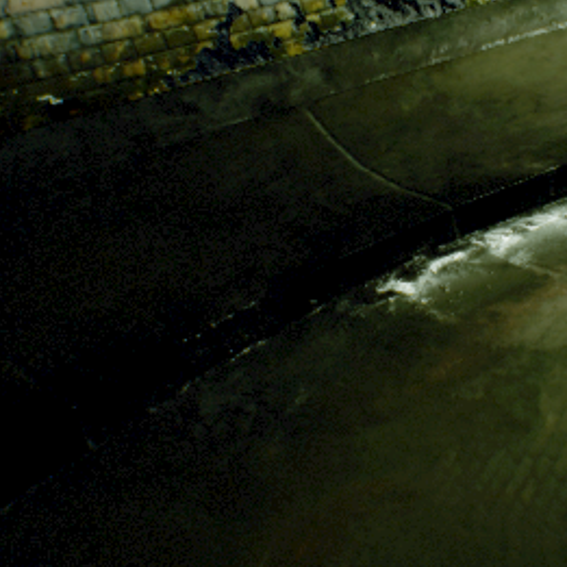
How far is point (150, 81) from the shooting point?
10.9 ft

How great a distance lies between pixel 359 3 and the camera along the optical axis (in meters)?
3.49

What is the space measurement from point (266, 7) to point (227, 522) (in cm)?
276

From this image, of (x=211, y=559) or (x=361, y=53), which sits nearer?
(x=211, y=559)

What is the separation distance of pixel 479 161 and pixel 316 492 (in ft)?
5.48

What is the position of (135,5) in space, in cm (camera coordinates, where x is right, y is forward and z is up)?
(-66, 324, 129)

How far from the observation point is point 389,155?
2935 mm

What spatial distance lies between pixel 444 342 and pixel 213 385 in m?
0.60

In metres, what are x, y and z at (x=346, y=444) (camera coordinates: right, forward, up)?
(0.13, 1.42, -0.30)

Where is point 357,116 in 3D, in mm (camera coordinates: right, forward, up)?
(356, 3239, 804)

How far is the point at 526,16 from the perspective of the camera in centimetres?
341

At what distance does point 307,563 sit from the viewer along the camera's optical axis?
1162 mm

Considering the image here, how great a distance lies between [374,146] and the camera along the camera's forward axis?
3.02m

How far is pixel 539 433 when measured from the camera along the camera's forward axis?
1.21m

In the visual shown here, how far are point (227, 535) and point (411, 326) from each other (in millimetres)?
709

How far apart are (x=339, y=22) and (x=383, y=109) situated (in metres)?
0.62

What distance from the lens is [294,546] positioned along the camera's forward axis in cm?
121

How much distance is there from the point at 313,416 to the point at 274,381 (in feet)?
0.80

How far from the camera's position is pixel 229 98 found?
336cm
